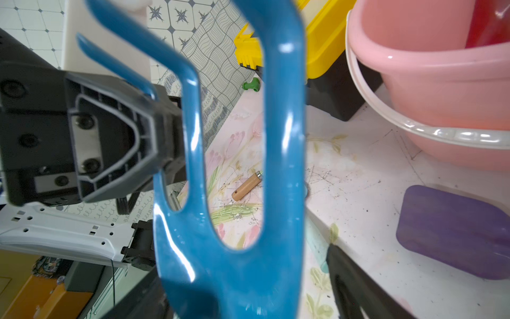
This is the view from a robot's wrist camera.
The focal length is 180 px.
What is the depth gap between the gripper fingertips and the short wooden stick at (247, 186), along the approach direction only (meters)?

Roughly 0.282 m

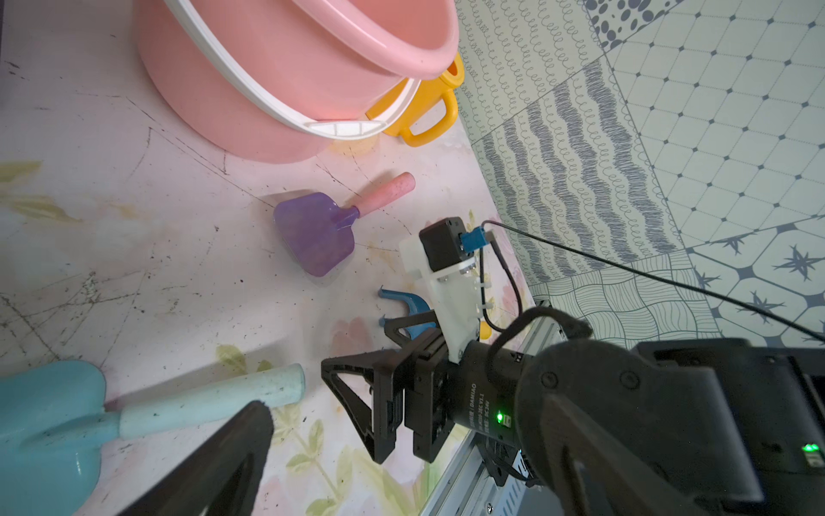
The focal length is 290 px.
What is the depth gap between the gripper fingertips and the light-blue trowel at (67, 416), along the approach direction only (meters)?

Roughly 0.039 m

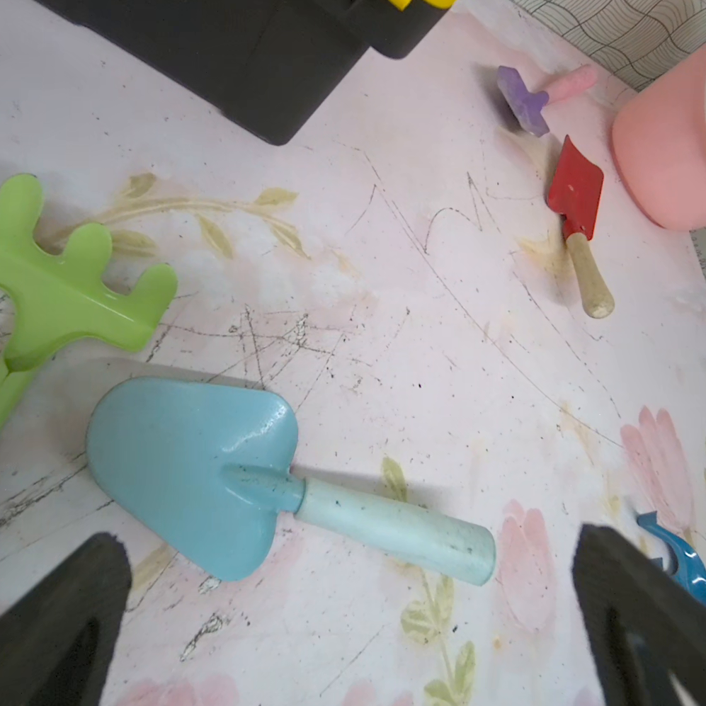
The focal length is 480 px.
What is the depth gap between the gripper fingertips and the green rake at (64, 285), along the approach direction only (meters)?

Roughly 0.109 m

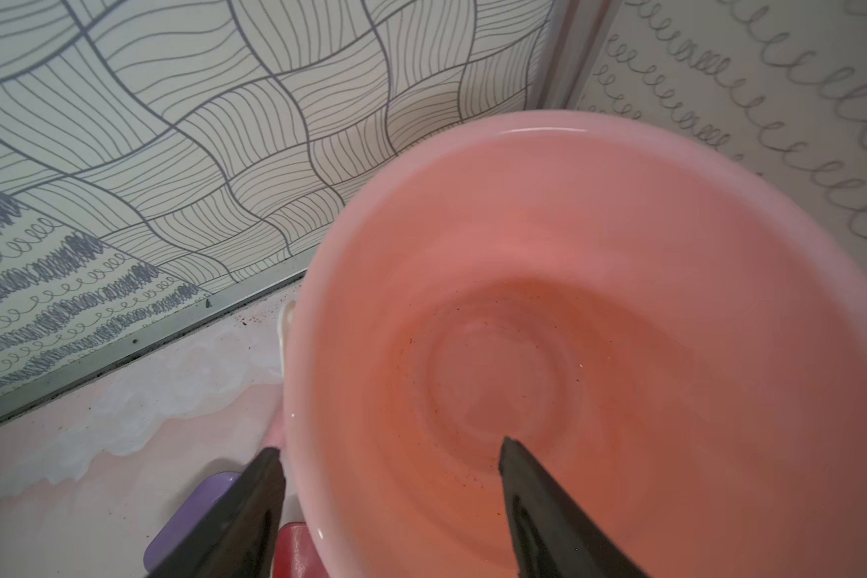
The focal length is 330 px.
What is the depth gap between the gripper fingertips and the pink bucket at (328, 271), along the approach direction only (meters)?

Roughly 0.074 m

